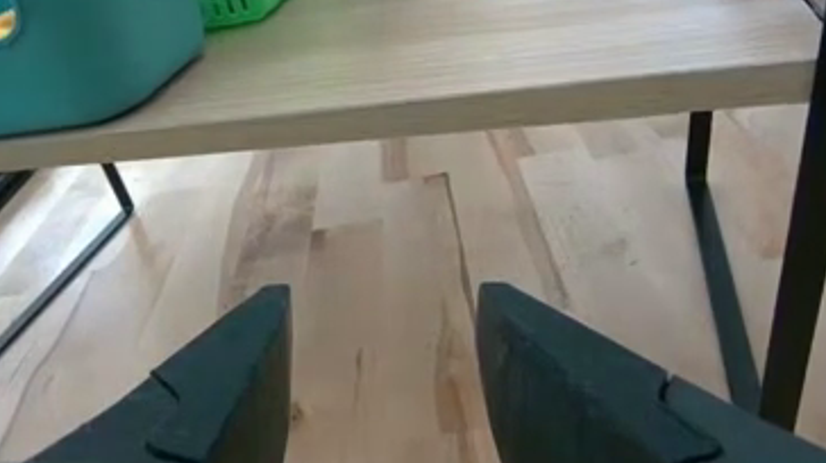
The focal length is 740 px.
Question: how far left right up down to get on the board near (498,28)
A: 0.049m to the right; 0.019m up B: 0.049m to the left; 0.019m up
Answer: A

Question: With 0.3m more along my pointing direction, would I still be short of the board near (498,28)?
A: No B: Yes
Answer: A

